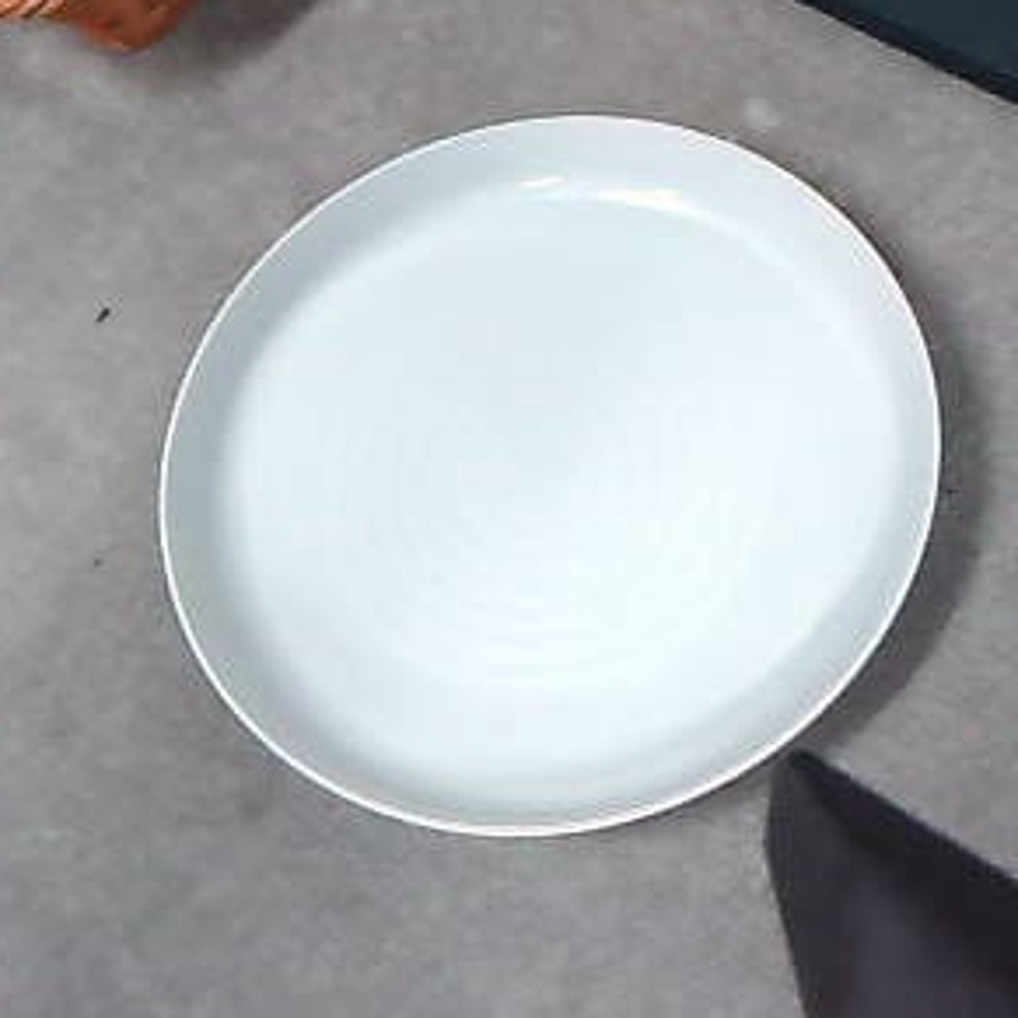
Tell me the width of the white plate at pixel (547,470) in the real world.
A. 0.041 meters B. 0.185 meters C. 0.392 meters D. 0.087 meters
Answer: B. 0.185 meters
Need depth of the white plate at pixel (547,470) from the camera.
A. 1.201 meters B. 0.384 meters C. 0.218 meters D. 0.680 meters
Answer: B. 0.384 meters
